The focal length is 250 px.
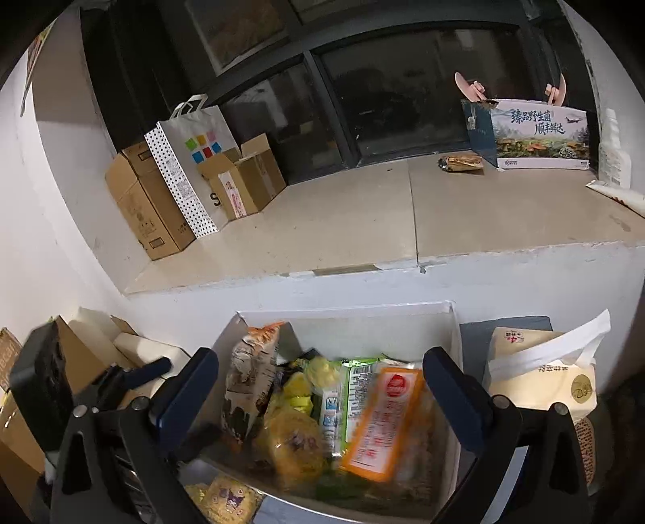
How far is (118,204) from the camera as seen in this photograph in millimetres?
642

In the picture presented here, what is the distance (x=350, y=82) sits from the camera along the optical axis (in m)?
0.57

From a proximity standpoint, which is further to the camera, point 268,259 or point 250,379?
point 268,259

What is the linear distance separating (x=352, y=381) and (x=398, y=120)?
72.1cm

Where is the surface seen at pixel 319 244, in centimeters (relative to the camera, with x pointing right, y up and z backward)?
(0.3, 5.5, -39.3)

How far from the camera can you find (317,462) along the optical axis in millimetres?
198

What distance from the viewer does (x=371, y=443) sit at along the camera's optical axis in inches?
8.02

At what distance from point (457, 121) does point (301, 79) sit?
0.50 m

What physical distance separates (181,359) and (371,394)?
0.73 metres

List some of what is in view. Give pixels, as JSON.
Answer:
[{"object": "yellow cartoon-printed packet", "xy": [230, 500]}]

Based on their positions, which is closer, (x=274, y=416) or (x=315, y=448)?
(x=315, y=448)

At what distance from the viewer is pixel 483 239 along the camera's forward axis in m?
0.26

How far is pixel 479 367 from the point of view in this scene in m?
0.26

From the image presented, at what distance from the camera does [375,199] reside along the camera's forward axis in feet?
1.52

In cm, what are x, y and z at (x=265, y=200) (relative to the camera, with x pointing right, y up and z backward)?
(-15.9, 23.8, -71.7)

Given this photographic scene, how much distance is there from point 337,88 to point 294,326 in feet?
2.34

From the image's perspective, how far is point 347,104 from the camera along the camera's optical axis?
62.7 centimetres

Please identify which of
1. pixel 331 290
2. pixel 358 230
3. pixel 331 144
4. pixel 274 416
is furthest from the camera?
pixel 331 144
